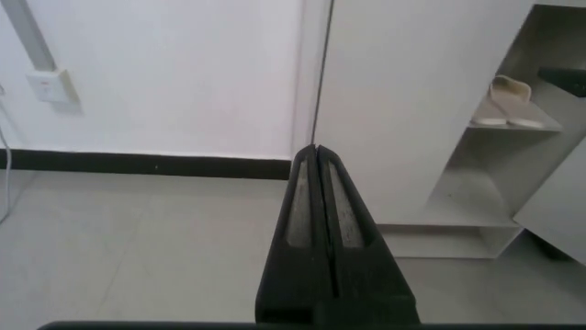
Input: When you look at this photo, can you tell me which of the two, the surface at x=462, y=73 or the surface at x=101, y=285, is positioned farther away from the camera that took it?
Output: the surface at x=101, y=285
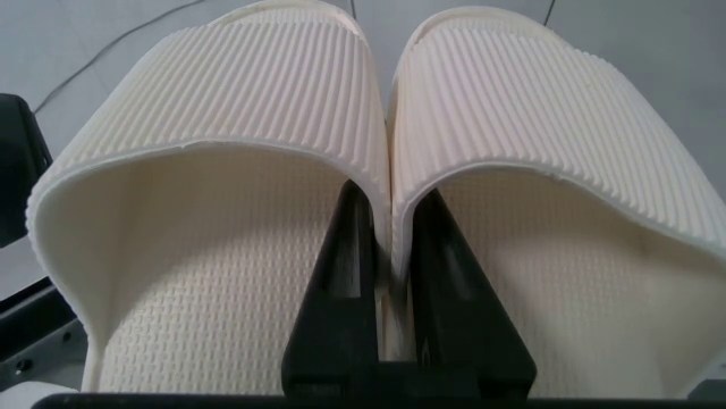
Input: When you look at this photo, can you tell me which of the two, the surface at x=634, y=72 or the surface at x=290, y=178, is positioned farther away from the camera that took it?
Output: the surface at x=634, y=72
